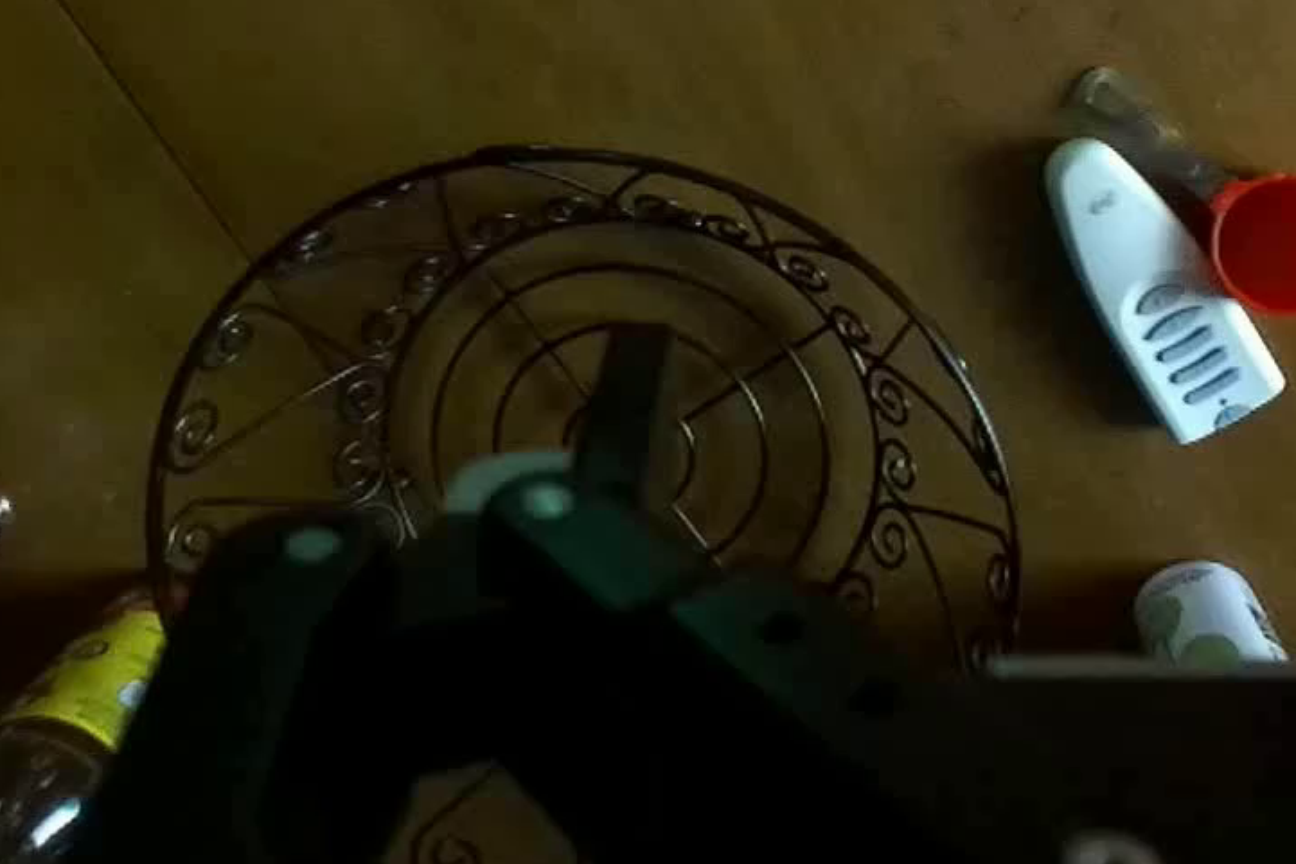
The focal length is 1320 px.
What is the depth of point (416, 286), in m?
0.535
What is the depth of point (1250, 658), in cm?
49.5
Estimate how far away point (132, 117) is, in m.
0.532
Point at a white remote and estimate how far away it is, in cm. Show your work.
Location: (1183, 333)
Edges: (1069, 143), (1236, 421)
Size in pixels = sqrt((1236 - 1069)**2 + (421 - 143)**2) = 324 px
True size ~ 13.2 cm
Distance from the camera = focal length * true size / size in pixels = 1320 * 13.2 / 324 = 53.8 cm
